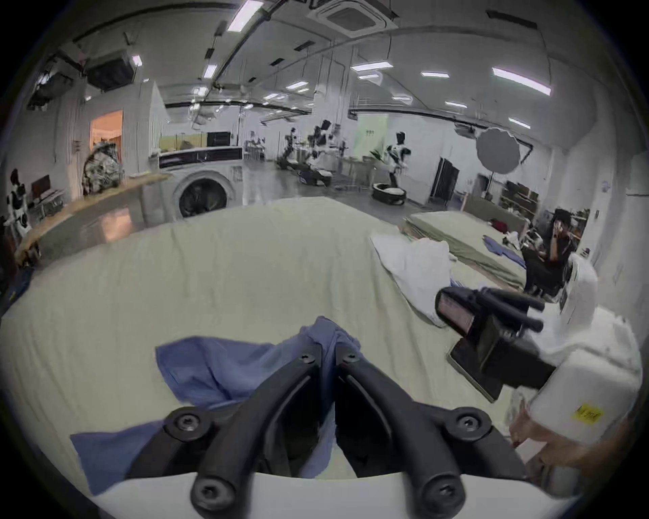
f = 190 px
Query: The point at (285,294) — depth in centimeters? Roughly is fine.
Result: Its depth is about 40 cm.
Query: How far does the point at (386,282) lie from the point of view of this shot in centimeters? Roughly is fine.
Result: The camera is 49 cm from the point at (386,282).
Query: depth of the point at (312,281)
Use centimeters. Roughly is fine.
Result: Roughly 45 cm.
